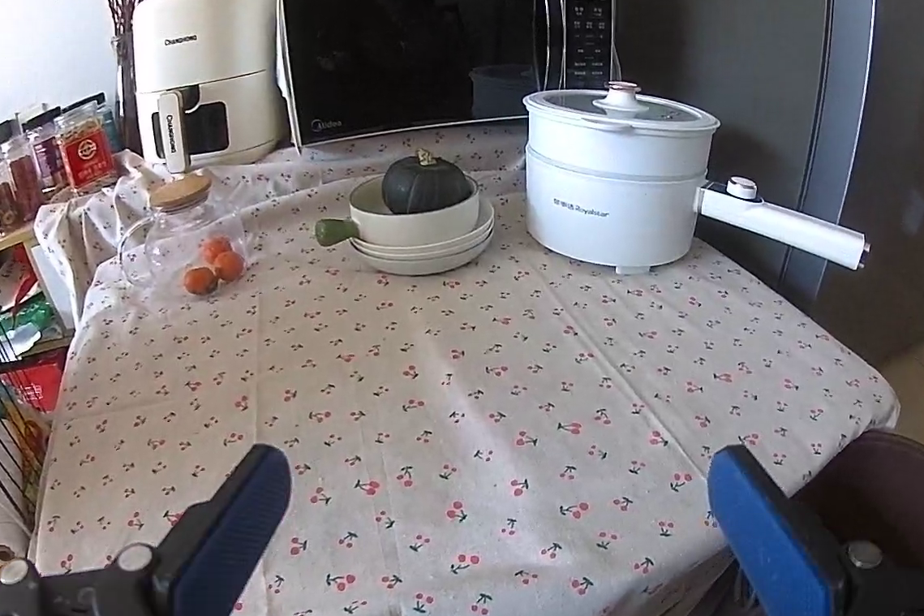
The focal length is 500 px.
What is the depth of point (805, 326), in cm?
46.3
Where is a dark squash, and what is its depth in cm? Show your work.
Pixel: (418, 185)
Edge pixels: (384, 201), (459, 168)
Span in the image = sqrt((459 - 384)**2 + (201 - 168)**2) = 82 px
True span ~ 9.3 cm
Depth = focal length * true span / span in the image = 500 * 9.3 / 82 = 56.7 cm
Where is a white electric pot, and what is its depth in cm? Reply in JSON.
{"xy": [616, 163], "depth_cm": 48.5}
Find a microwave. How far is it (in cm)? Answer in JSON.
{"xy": [431, 35], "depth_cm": 56.9}
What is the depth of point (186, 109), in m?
0.57
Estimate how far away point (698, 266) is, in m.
0.58
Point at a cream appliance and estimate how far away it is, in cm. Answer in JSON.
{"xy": [210, 104], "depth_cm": 58.6}
